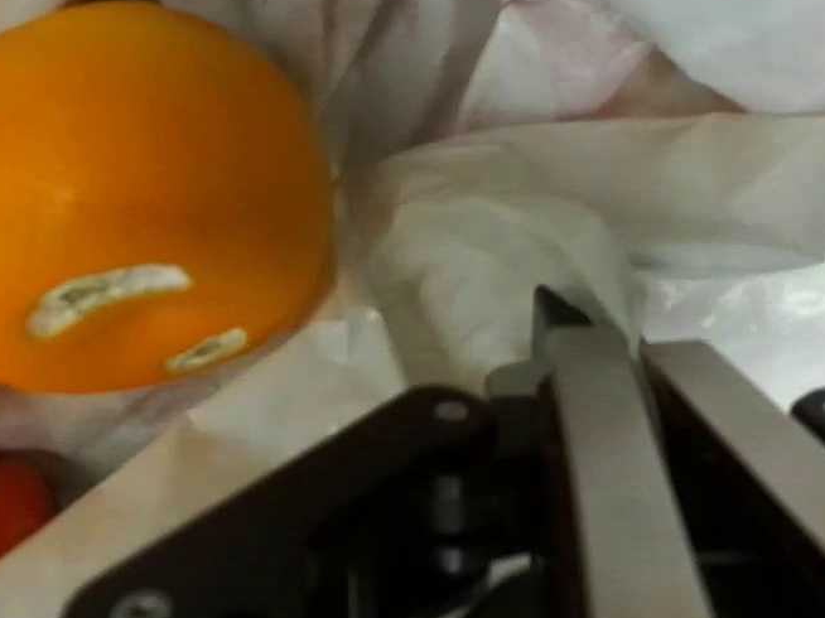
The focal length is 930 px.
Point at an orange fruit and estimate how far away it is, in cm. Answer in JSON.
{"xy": [109, 196], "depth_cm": 14.1}
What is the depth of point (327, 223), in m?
0.173
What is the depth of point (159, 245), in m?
0.146
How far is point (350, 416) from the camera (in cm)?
16.1
